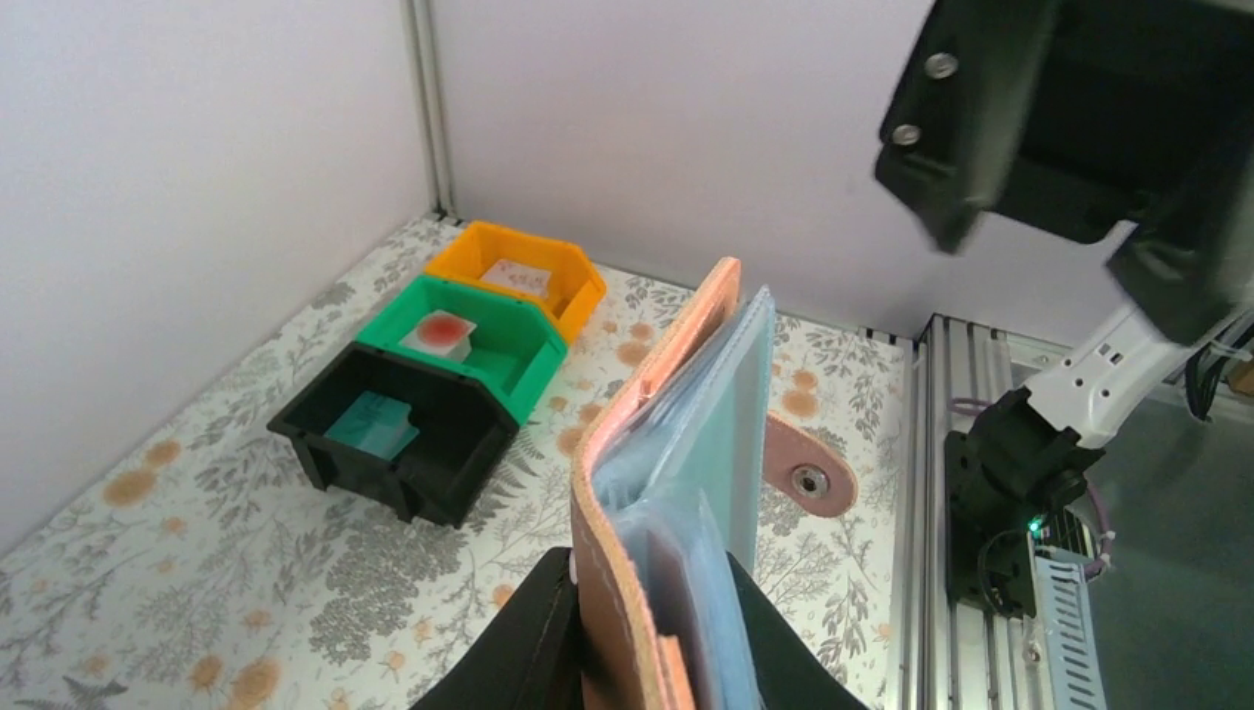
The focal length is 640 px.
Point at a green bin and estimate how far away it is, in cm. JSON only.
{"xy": [536, 376], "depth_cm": 66.4}
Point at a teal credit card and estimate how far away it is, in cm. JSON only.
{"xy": [370, 422], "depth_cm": 62.8}
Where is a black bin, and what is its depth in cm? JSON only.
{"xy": [481, 474], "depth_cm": 58.0}
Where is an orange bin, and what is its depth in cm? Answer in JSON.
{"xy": [577, 303], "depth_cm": 74.5}
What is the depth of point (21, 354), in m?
0.492
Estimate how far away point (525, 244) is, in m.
0.779
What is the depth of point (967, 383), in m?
0.751
